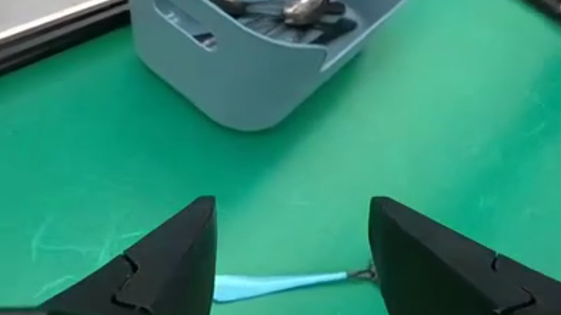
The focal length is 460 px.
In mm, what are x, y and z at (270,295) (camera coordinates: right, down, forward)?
(-7, 91, 309)

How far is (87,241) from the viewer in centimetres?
29.1

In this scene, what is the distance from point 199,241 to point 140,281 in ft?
0.063

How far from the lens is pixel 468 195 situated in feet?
1.371

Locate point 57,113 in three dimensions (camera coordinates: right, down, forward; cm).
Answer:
(-16.8, -3.3, 33.7)

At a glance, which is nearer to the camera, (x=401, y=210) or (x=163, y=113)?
(x=401, y=210)

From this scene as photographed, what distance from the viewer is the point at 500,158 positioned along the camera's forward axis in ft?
1.504

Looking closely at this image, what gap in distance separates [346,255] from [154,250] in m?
0.283

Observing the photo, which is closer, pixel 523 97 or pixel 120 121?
pixel 120 121

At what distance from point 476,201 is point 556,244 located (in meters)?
0.076

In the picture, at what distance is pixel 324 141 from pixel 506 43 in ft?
1.088

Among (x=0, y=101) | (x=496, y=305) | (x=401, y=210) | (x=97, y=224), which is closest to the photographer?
(x=496, y=305)

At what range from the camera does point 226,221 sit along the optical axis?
33.0cm

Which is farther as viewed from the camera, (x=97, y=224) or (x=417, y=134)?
(x=417, y=134)

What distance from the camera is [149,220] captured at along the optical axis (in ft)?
1.025

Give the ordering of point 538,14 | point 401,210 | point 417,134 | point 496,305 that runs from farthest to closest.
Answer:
point 538,14 > point 417,134 > point 401,210 > point 496,305

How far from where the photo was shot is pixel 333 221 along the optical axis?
0.358m

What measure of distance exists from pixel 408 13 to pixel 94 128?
1.316 feet

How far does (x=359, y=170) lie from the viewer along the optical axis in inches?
15.58

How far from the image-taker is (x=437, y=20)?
573 mm

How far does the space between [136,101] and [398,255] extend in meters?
0.313

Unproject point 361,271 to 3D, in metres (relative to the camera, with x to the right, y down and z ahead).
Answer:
(0.058, 0.081, 0.339)

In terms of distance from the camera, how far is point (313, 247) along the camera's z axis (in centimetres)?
34.0
